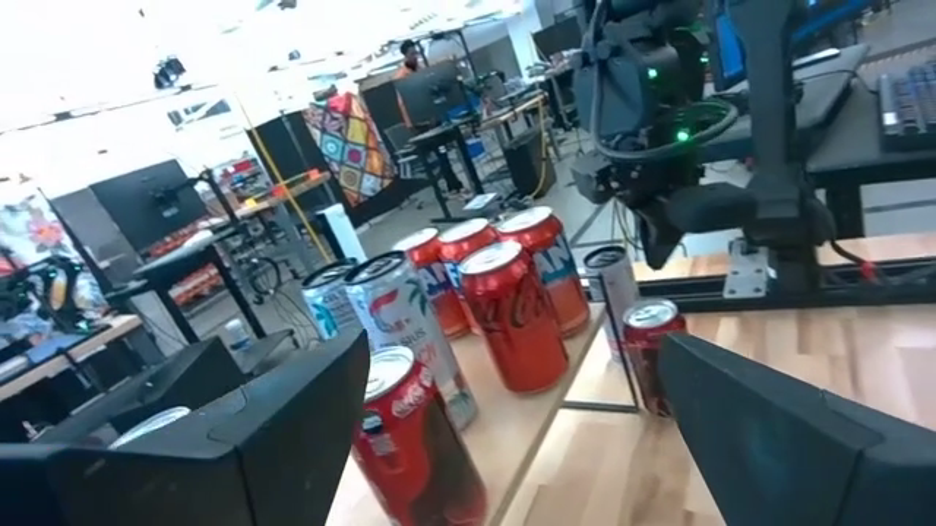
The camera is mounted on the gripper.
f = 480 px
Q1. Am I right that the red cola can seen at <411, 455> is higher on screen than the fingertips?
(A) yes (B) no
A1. B

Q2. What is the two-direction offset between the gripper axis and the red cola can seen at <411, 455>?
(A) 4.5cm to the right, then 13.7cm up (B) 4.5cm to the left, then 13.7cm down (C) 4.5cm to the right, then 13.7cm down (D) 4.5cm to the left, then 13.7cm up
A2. B

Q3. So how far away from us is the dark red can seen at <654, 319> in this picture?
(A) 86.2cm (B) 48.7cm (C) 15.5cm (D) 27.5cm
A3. B

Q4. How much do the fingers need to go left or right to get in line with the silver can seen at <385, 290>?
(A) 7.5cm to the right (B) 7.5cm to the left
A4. B

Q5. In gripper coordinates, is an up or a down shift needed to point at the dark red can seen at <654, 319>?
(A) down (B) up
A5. A

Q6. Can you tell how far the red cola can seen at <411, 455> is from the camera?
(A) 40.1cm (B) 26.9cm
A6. B

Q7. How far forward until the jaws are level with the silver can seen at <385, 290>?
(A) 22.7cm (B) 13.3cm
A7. A

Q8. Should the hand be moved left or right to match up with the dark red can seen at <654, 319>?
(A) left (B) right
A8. B

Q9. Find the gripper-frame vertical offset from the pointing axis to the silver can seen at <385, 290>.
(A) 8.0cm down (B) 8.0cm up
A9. A

